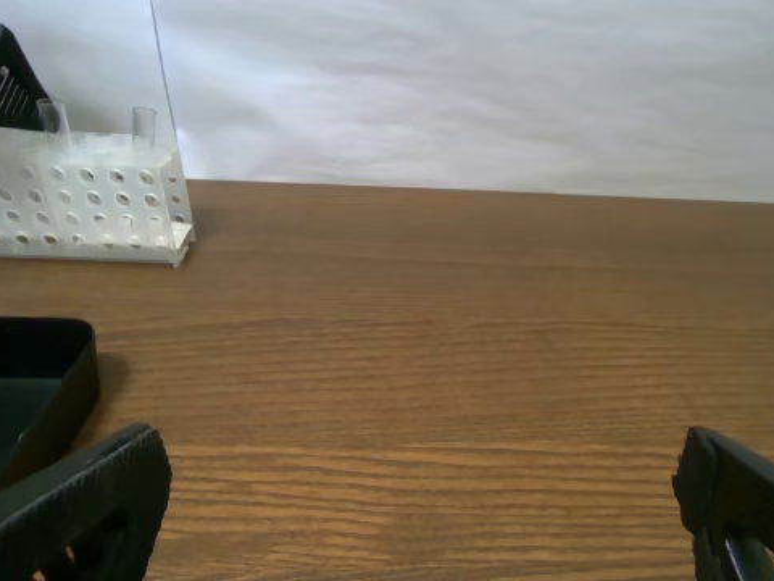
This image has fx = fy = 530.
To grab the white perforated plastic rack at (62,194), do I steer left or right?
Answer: Left, I think.
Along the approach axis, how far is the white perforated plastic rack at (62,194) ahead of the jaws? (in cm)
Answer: 29.7 cm forward.
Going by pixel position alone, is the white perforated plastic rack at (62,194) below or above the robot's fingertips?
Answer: The white perforated plastic rack at (62,194) appears above the robot's fingertips in the photo.
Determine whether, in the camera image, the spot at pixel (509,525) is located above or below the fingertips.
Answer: In the camera image, the spot at pixel (509,525) is below the fingertips.
